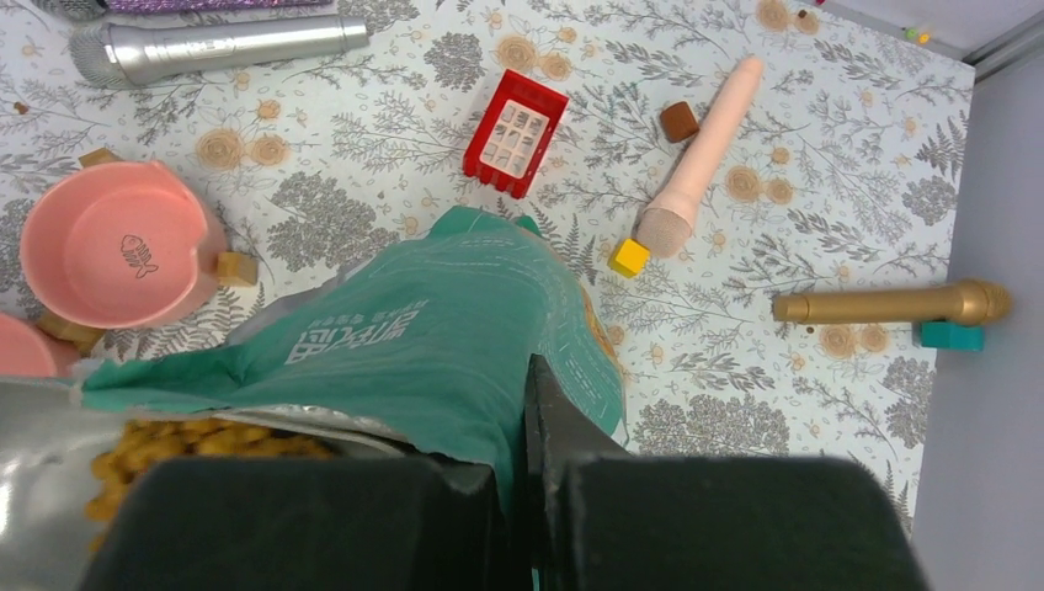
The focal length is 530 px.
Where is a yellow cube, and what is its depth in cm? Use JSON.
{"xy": [628, 259], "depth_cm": 48.3}
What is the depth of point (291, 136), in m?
0.479
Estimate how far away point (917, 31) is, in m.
0.610
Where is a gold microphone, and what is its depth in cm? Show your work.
Position in the image: (969, 302)
Edge pixels: (773, 302), (1011, 302)
Apparent size = 1011 - 773 = 238 px
Real size ~ 23.6 cm
Depth = focal length * real size / apparent size = 530 * 23.6 / 238 = 52.6 cm
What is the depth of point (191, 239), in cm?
42.8
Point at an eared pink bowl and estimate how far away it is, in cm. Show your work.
Position in the image: (124, 243)
Edge pixels: (123, 161), (123, 326)
Apparent size = 326 - 161 = 165 px
Real size ~ 12.6 cm
Depth = focal length * real size / apparent size = 530 * 12.6 / 165 = 40.5 cm
